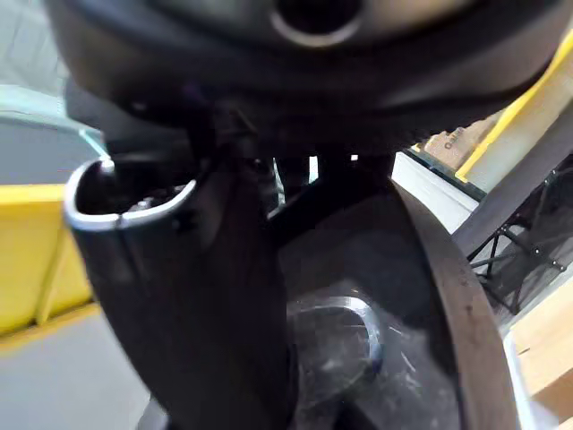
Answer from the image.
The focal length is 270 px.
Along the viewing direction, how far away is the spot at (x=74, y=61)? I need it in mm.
52 millimeters
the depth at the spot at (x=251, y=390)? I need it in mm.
62 millimeters
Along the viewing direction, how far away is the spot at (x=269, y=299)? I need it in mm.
64 millimeters
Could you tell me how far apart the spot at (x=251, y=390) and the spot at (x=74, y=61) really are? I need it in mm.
77 millimeters
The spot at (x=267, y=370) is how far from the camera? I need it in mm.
65 millimeters
